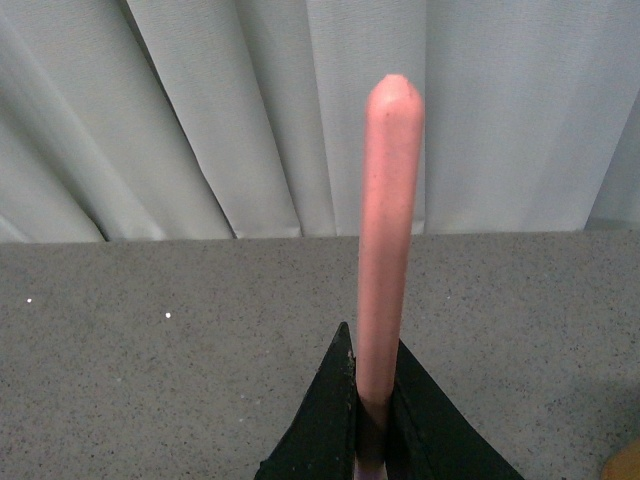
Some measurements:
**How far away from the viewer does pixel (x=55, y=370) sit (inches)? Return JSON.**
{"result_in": 15.9}

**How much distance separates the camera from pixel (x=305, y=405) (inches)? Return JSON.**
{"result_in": 2.8}

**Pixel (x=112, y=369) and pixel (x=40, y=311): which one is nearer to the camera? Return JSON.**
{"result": "pixel (x=112, y=369)"}

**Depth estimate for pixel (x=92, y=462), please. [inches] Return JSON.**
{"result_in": 13.2}

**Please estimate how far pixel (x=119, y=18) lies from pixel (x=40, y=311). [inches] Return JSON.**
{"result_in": 13.4}

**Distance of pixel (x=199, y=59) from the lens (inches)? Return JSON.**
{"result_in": 11.8}

